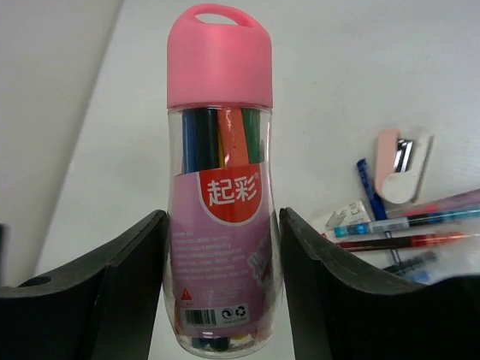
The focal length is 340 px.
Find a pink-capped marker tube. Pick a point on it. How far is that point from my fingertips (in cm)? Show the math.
Where the fingertips would meet: at (224, 216), depth: about 14.9 cm
Pink-capped marker tube: at (222, 281), depth: about 11.4 cm
Ahead = object depth - fingertip depth = 11.4 - 14.9 = -3.5 cm
Right of the fingertips: about 0.0 cm
Down from the fingertips: about 1.8 cm
Straight-line distance = sqrt(ahead^2 + right^2 + down^2) = sqrt((-3.5)^2 + 0.0^2 + 1.8^2) = 3.9 cm
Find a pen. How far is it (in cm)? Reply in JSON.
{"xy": [417, 221], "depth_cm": 26.3}
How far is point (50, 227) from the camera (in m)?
0.54
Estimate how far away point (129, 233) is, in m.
0.11
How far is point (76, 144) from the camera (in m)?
0.55
